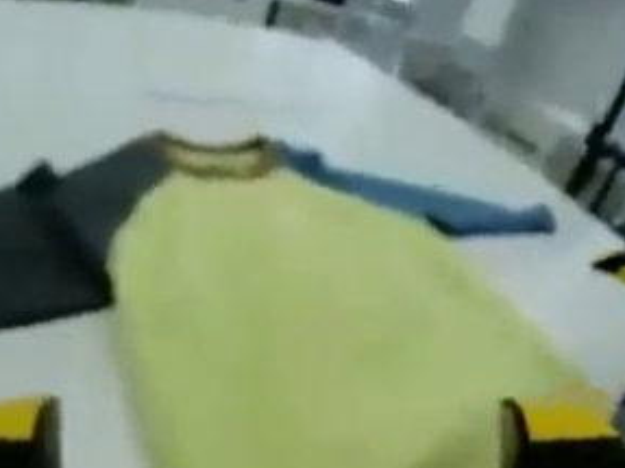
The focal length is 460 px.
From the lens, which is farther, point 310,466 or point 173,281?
point 173,281

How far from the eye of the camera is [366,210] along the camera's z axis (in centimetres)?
46.1

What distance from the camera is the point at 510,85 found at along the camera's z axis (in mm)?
4643

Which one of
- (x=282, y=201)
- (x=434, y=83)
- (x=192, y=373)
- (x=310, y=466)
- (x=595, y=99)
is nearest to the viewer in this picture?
(x=310, y=466)

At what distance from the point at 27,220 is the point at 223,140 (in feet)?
0.871

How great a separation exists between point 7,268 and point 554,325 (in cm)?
46.6

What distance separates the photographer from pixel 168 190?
1.228ft

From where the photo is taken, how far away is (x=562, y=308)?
447mm

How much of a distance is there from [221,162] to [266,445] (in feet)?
0.966

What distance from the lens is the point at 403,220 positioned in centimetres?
46.5

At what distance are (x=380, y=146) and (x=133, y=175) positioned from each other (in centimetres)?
39.5

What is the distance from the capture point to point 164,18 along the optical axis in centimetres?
93.8

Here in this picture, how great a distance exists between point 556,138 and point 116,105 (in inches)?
88.86

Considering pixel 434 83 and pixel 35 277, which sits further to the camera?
pixel 434 83

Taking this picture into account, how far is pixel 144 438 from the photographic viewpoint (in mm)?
196

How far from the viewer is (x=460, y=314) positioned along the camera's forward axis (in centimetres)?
36.3

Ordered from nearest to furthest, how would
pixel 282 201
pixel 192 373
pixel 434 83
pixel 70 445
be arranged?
1. pixel 70 445
2. pixel 192 373
3. pixel 282 201
4. pixel 434 83

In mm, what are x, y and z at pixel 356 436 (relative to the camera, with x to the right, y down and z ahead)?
(25, 110, 236)

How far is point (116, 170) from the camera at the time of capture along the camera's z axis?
363 millimetres

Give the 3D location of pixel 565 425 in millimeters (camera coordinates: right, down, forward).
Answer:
(63, 48, 96)

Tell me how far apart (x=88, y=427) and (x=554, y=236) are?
0.638m

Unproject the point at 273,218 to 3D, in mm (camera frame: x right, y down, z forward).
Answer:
(-33, -13, 390)

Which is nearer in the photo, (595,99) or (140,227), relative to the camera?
(140,227)
